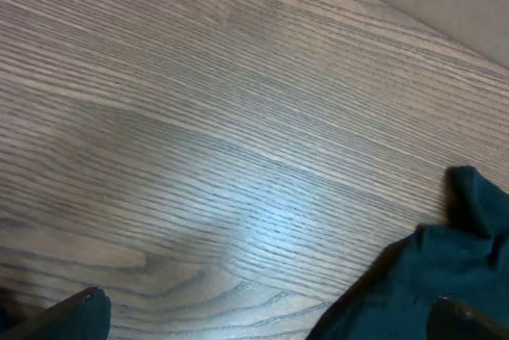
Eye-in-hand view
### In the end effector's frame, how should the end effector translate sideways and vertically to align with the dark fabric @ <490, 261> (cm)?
Right 18.7 cm and down 11.0 cm.

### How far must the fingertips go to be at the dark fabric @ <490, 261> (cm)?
26.9 cm.

